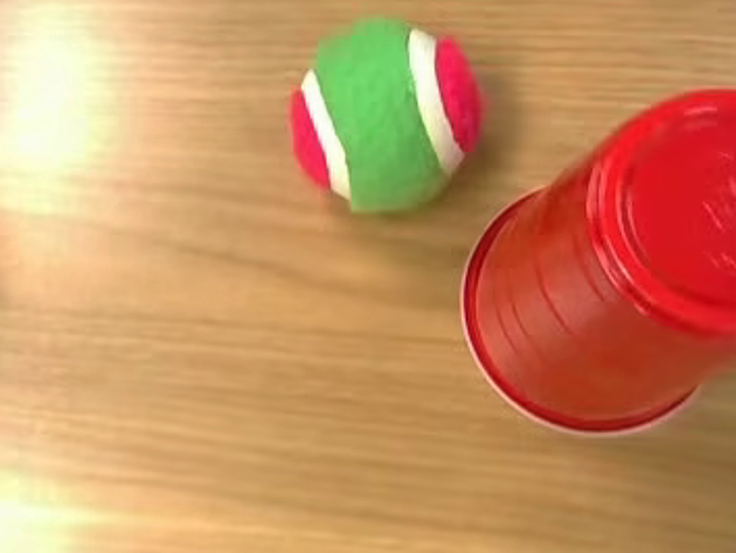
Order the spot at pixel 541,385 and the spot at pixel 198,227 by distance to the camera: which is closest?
The spot at pixel 541,385
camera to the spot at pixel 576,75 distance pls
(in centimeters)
33.8 cm
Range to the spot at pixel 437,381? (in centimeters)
30.7 cm
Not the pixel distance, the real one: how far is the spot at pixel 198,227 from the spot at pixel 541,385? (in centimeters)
14.4 cm
